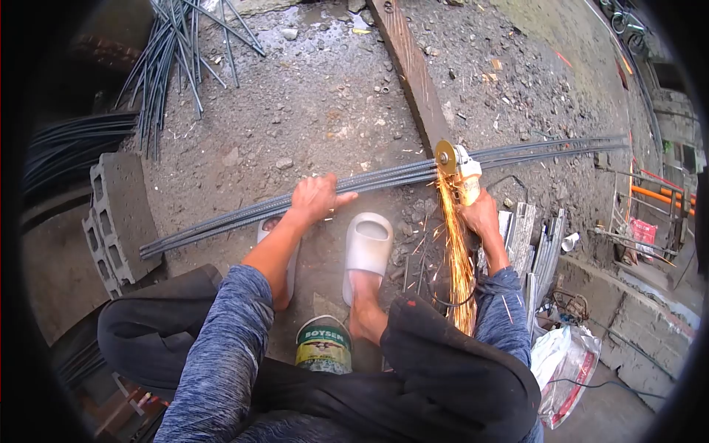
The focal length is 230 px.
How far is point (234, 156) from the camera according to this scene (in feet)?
1.695

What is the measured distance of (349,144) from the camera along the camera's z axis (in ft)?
1.850

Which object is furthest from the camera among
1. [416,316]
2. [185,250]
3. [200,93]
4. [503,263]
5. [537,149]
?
[537,149]

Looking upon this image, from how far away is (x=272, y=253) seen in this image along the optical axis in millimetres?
332

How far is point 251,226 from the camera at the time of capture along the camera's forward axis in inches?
22.61

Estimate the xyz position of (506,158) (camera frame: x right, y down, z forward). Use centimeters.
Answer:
(47.9, -21.9, 64.9)

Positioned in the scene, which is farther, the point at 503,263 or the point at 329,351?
the point at 329,351

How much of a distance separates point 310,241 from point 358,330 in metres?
0.267

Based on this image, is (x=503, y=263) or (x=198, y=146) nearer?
(x=503, y=263)

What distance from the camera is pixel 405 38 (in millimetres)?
458

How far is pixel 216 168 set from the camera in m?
0.523

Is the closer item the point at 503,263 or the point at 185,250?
the point at 503,263

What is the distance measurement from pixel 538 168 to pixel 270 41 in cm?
102.7

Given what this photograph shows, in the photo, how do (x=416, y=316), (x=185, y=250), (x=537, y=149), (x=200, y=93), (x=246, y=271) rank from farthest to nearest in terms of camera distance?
(x=537, y=149), (x=185, y=250), (x=200, y=93), (x=416, y=316), (x=246, y=271)

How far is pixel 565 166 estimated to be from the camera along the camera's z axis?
69.1cm

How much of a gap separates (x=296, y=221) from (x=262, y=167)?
23.0 cm

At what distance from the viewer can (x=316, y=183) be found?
469mm

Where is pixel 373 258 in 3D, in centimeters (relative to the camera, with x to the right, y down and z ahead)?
(1.9, 9.3, 58.2)

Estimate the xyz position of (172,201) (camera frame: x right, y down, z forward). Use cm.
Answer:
(-59.7, -6.7, 50.6)

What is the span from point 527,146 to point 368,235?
2.215 feet

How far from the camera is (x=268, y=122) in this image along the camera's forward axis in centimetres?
52.4

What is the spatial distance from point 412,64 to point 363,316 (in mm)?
642

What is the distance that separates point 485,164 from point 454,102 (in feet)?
0.725
